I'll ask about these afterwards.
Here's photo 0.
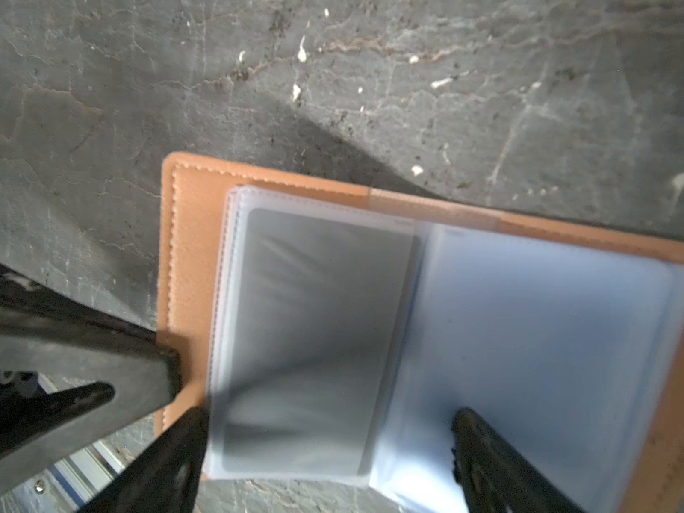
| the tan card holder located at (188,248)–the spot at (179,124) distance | 83 mm |
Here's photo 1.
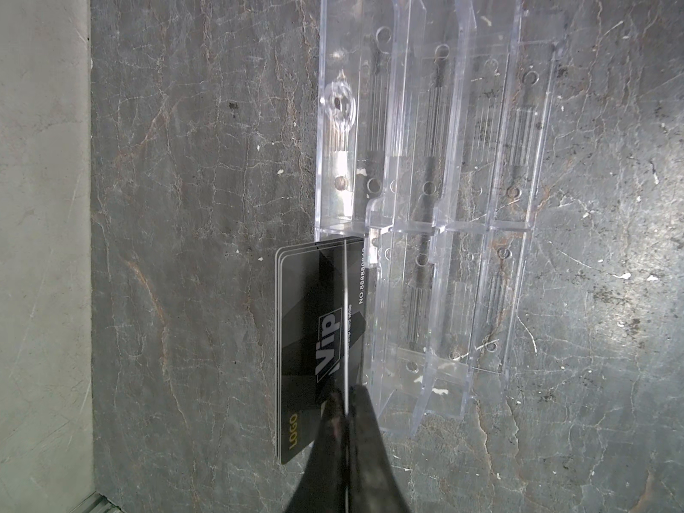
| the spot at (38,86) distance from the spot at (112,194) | 109 mm |
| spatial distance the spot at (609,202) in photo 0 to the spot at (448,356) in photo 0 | 61 mm |
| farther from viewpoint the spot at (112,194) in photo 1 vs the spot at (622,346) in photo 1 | The spot at (112,194) in photo 1 |
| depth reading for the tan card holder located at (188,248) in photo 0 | 82 mm |
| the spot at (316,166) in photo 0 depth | 111 mm |
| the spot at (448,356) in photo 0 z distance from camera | 93 mm |
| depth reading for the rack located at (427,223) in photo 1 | 198 mm |
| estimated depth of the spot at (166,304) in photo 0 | 84 mm |
